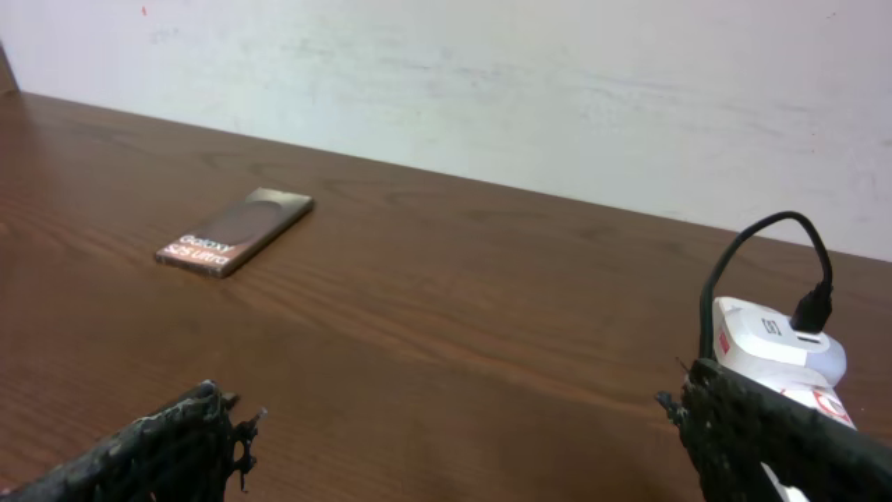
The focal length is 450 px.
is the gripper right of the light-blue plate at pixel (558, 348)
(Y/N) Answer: not visible
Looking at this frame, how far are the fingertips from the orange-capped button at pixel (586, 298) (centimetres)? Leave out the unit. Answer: no orange-capped button in this image
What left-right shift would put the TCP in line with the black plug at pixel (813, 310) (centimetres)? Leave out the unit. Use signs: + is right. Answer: 24.1
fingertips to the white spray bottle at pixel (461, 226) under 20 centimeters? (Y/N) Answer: not visible
